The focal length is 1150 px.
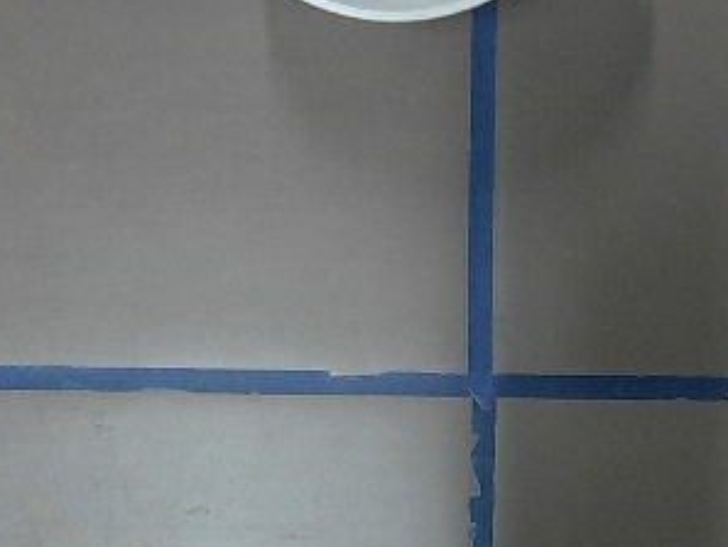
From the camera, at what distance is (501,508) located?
1.517 feet

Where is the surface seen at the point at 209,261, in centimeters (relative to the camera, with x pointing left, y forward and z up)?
(6.2, 46.7, 0.4)

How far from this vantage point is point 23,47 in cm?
46.7

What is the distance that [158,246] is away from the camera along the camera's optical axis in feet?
1.536

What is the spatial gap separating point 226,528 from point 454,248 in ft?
0.487

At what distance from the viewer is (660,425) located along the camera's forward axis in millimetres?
456

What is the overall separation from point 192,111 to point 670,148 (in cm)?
18.8

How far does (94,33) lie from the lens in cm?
46.5

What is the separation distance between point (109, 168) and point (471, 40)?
0.152 metres

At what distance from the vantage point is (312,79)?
0.460 meters

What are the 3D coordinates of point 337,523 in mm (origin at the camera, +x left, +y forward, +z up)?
(11, 467, -103)

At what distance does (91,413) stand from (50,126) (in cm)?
11.6

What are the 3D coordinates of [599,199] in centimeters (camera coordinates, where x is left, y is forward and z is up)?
(-9.3, 45.4, 2.9)

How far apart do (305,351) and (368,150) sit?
0.084m

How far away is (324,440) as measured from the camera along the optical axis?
46.6 cm

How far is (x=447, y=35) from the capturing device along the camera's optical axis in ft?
1.493

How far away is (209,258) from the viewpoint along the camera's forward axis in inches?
18.39

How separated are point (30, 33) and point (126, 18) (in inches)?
1.51
